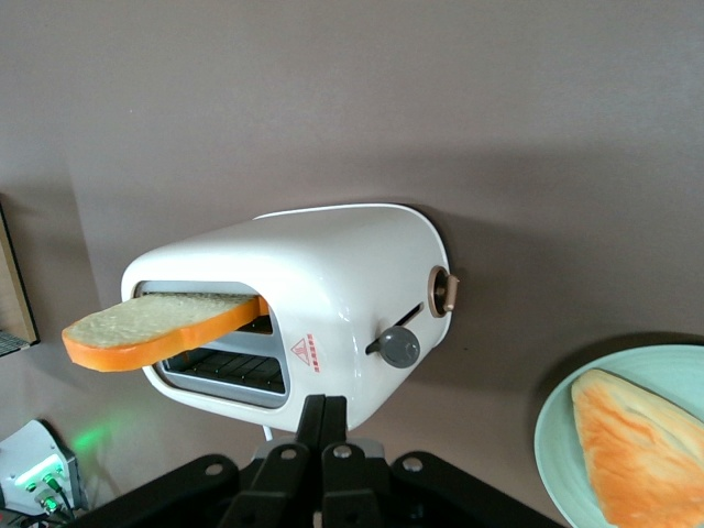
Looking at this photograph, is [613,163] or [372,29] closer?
[613,163]

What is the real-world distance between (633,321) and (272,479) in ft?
0.976

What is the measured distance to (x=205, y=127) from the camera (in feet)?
1.514

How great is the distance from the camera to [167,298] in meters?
0.299

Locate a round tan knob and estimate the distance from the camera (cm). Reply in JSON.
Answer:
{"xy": [443, 292], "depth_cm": 32.1}

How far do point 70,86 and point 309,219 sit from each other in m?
0.463

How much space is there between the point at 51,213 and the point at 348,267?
669 millimetres

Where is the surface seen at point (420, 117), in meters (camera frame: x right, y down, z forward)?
(0.051, -0.119, 0.339)

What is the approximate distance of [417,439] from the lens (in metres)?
0.426

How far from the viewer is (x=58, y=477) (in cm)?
91.6

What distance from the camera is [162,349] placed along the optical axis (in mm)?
236

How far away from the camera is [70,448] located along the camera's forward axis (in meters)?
0.920

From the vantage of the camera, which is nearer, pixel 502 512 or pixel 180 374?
pixel 502 512

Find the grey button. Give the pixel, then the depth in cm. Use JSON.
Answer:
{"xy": [397, 347], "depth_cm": 23.8}

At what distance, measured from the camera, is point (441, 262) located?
33.5cm

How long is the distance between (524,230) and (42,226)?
77.2 cm

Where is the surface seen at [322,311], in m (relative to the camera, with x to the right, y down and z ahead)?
(-0.019, 0.026, 0.234)

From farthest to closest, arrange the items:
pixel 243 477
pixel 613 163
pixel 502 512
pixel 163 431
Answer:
pixel 163 431 > pixel 613 163 > pixel 243 477 > pixel 502 512

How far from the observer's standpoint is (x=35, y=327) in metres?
0.843
